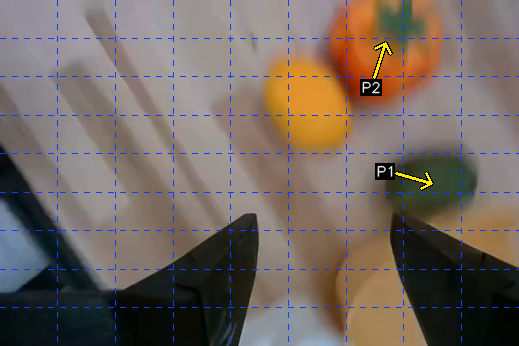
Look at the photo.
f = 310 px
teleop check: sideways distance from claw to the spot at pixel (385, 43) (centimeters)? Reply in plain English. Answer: The sideways correction needed to align the end effector with the spot at pixel (385, 43) is 4.5 cm to the right.
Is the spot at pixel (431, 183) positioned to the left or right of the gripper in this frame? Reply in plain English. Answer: From the hand's current position, the spot at pixel (431, 183) is to the right.
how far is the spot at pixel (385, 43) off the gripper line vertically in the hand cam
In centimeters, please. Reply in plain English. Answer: In the eye-in-hand camera, the up/down gap between the gripper's aim and the spot at pixel (385, 43) is 6.4 cm up.
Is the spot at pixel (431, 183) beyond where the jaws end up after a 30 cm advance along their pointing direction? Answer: No.
